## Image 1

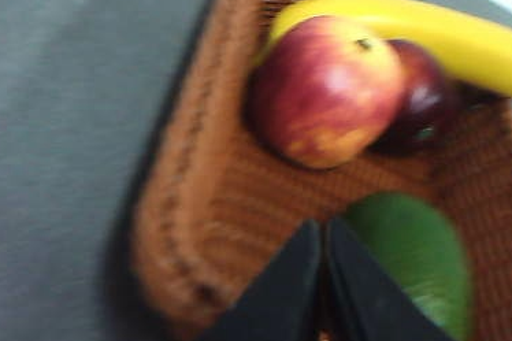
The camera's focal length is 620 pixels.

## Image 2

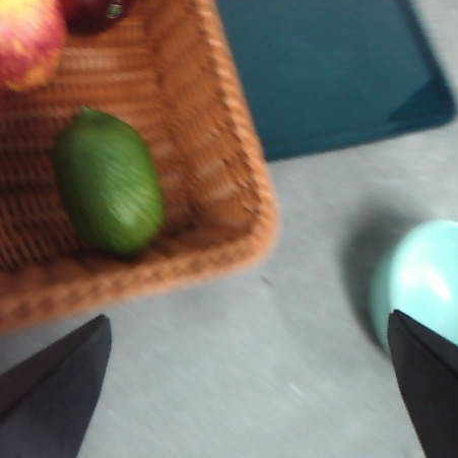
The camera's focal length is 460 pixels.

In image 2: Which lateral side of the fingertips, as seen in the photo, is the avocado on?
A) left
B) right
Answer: A
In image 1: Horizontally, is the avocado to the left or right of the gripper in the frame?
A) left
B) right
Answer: B
